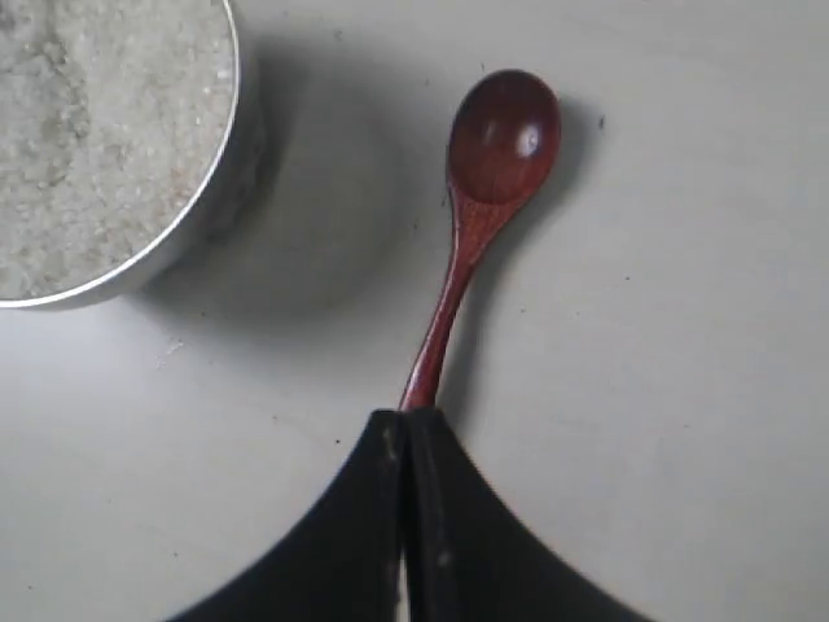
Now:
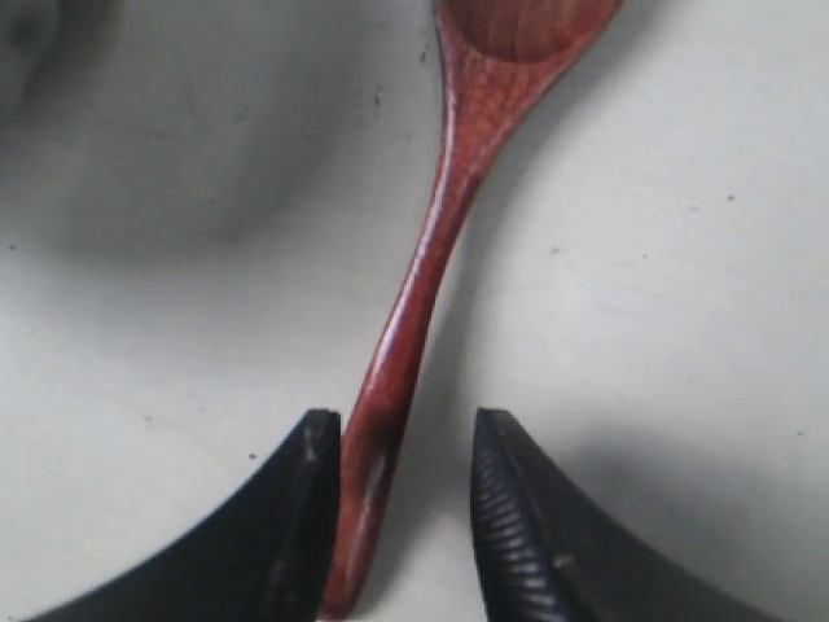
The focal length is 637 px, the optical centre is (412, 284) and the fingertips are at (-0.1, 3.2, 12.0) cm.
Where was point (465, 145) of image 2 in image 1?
[465, 249]
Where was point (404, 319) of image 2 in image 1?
[430, 349]
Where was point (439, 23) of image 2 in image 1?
[450, 185]
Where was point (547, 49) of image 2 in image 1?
[509, 197]
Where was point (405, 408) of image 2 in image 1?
[430, 404]
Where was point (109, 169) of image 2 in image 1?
[271, 267]
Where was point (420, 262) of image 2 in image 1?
[439, 315]
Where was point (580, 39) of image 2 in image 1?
[527, 191]
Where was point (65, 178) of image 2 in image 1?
[247, 274]
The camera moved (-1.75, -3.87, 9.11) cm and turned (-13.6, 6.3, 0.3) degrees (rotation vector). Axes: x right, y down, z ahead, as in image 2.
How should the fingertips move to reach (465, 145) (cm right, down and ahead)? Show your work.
Match in image 1: (465, 249)
Lens distortion: small
With the camera's turn undone = (465, 249) rotated by (13.6, -6.3, -0.3) degrees = (395, 92)
Shift in x = 395 - 465 = -70 px
Pixels from centre = 395 - 412 = -17 px
Depth = (focal length * move right - pixels from centre * move ahead) / shift = (637 * (-1.75) - (-17) * 9.11) / (-70) = (-1114.75 - (-154.87)) / (-70) = -959.88 / (-70) = 13.7 cm
Right of the camera = (x - centre x) * depth / focal length = (465 - 412) * 13.7 / 637 = 1.1 cm
Down from the camera = (y - centre y) * depth / focal length = (145 - 284) * 13.7 / 637 = -3.0 cm
From the fingertips = (right, down, depth) - fingertips = (1.1, -3.0, 13.7) - (-0.1, 3.2, 12.0) = (1.2, -6.2, 1.7) cm
Between the fingers? no
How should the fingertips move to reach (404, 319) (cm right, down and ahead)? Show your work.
Match in image 1: (430, 349)
Lens distortion: small
With the camera's turn undone = (430, 349) rotated by (13.6, -6.3, -0.3) degrees = (359, 197)
Shift in y = 197 - 319 = -122 px
Pixels from centre = 197 - 284 = -87 px
Depth = (focal length * move down - pixels from centre * move ahead) / shift = (637 * (-3.87) - (-87) * 9.11) / (-122) = (-2465.19 - (-792.57)) / (-122) = -1672.62 / (-122) = 13.7 cm
Right of the camera = (x - centre x) * depth / focal length = (404 - 412) * 13.7 / 637 = -0.2 cm
Down from the camera = (y - centre y) * depth / focal length = (319 - 284) * 13.7 / 637 = 0.8 cm
From the fingertips = (right, down, depth) - fingertips = (-0.2, 0.8, 13.7) - (-0.1, 3.2, 12.0) = (-0.1, -2.4, 1.7) cm
Between the fingers? no
